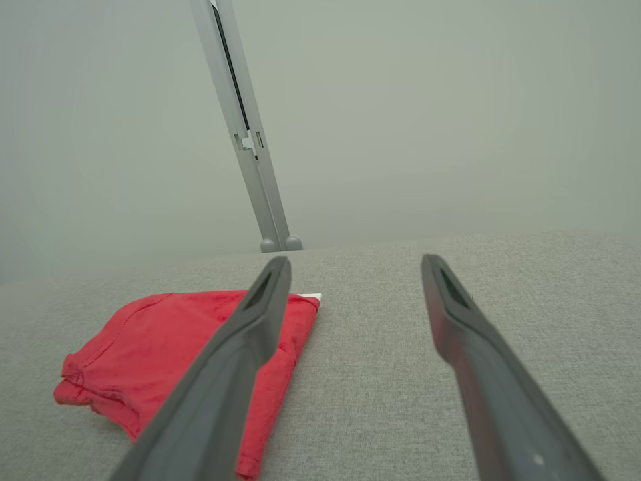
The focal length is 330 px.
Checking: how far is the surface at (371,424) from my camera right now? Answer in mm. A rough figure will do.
227 mm
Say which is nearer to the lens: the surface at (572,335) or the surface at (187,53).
the surface at (572,335)
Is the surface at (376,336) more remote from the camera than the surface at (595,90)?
no
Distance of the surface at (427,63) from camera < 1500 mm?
yes
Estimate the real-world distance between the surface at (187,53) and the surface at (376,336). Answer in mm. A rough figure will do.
694 mm
